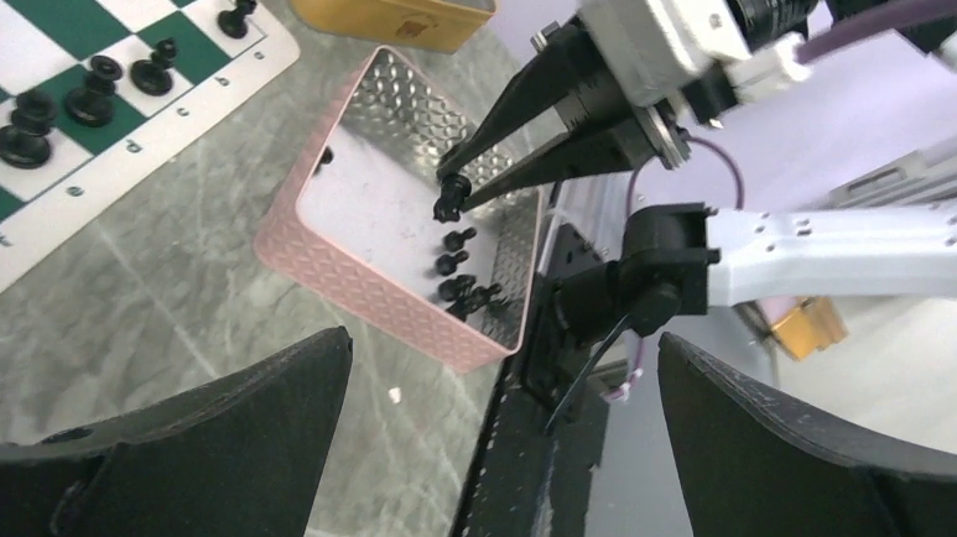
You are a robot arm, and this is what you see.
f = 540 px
(1) Of left or right, which half of the picture lacks the pawn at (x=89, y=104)?
Options: left | right
Solution: right
(2) If you guide a person sharing the camera's view toward the pawn by clock directions, with 12 straight ahead, is it closer to 3 o'clock or 9 o'clock?
Options: 3 o'clock | 9 o'clock
Solution: 9 o'clock
